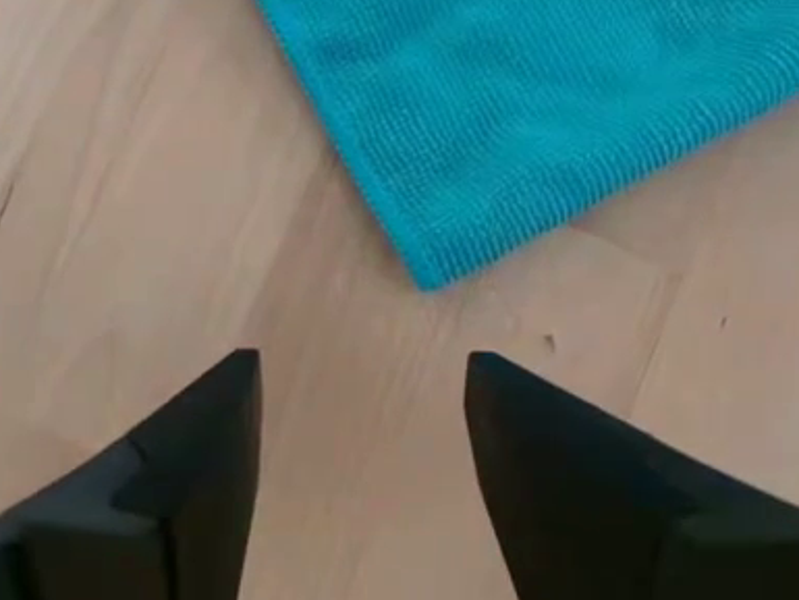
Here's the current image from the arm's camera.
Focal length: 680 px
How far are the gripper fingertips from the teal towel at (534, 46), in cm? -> 10.4
